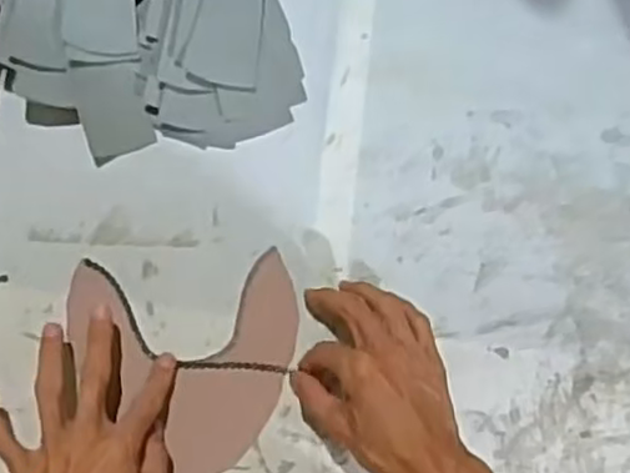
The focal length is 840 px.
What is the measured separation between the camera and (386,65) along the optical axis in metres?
0.687

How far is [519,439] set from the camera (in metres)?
0.646

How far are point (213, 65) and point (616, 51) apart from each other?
338 mm

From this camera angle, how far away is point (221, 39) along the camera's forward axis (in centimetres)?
62.7

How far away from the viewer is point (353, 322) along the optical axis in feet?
1.911

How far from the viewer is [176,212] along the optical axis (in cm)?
64.6

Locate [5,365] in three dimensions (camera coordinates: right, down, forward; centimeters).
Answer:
(-22.3, 9.4, 61.9)

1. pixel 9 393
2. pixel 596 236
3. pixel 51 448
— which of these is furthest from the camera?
pixel 596 236

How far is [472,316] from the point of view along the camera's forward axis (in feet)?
2.177

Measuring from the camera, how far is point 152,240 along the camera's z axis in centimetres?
64.2

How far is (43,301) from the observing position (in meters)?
0.628

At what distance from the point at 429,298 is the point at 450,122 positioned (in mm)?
144

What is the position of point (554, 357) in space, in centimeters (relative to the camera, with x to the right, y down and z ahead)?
(19.3, 9.7, 66.2)

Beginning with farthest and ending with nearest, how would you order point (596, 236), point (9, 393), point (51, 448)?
1. point (596, 236)
2. point (9, 393)
3. point (51, 448)

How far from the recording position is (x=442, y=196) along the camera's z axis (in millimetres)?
675

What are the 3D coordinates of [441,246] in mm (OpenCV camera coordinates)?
(101, 8, 668)

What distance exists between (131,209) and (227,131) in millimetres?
92

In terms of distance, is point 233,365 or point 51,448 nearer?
point 51,448

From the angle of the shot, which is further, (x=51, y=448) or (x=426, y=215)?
(x=426, y=215)

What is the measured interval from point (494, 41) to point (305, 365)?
308 mm

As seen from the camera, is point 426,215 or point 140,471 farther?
point 426,215

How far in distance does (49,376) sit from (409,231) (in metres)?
0.288

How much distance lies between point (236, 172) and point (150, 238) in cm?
8.2
